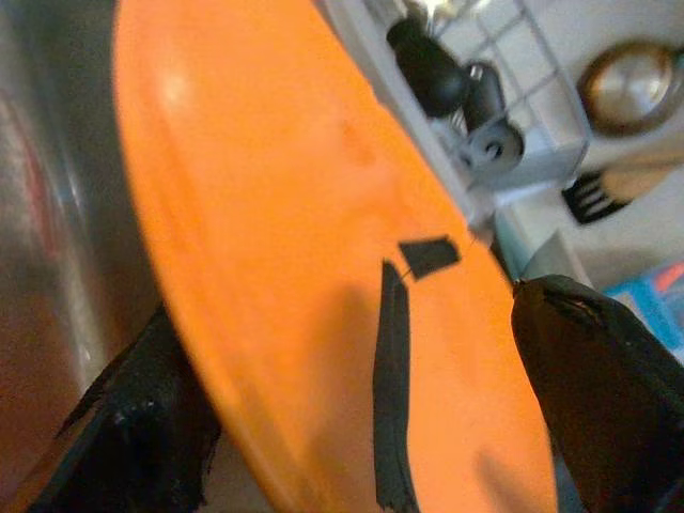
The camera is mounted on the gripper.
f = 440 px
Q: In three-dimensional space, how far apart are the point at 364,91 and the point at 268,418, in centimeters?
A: 19.6 centimeters
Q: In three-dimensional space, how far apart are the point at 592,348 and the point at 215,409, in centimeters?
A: 6.2 centimeters
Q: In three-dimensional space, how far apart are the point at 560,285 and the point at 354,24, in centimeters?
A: 30.1 centimeters
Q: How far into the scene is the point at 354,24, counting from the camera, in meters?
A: 0.323 meters
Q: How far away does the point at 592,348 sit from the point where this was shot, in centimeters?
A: 7.3 centimeters
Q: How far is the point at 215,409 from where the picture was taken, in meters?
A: 0.064 meters
